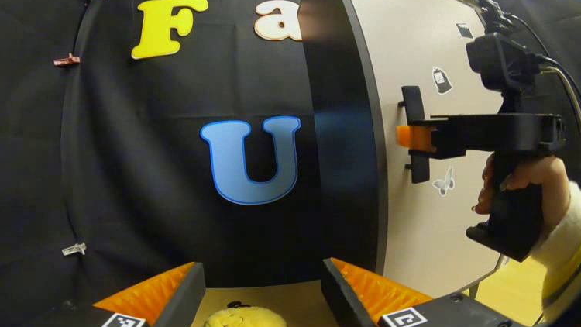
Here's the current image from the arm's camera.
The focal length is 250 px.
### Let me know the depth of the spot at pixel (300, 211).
Depth: 83.3 cm.

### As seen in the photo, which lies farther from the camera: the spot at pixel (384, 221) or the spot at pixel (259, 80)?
Looks like the spot at pixel (259, 80).

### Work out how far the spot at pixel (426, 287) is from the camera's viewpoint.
I'd say 37.7 cm.

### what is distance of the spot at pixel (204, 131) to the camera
It's about 75.0 cm away.

